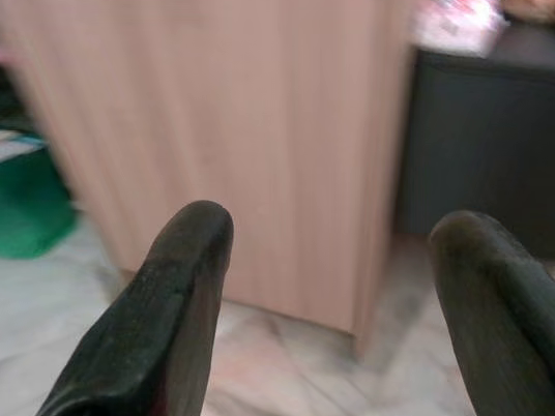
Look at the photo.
Q1. Camera distance of the point at (378, 333)? (Unit: cm) Leave out the unit.
A1. 85.6

Q2. Calculate the distance from the point at (473, 59) to the point at (170, 287). (Unit: cm) Leave out the unit.
A2. 60.4

Q3. Please tell me the depth of the point at (267, 278) as seen from the camera. (Unit: cm) Leave out the unit.
A3. 76.2

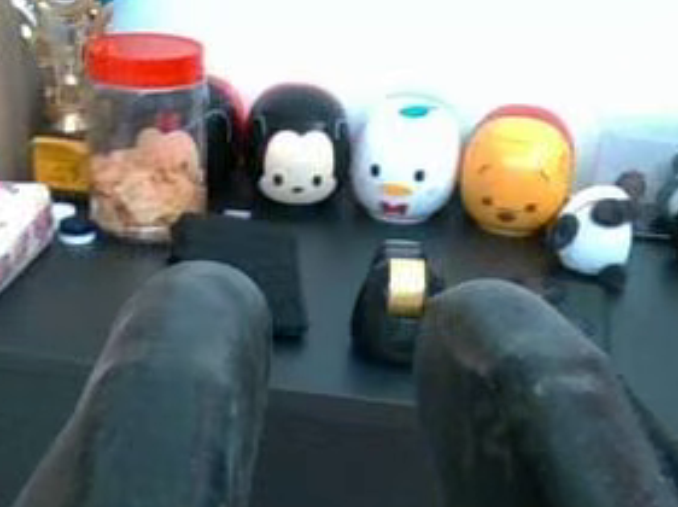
Q4. Camera distance of the point at (201, 428)? (Unit: cm) Leave out the unit.
A4. 6.5

Q5. Calculate the distance from the point at (145, 329) to the point at (273, 56). (Unit: cm) Leave out the unit.
A5. 89.7

Q6. Please tell me the depth of the point at (145, 329) as seen from the camera. (Unit: cm) Leave out the unit.
A6. 7.8

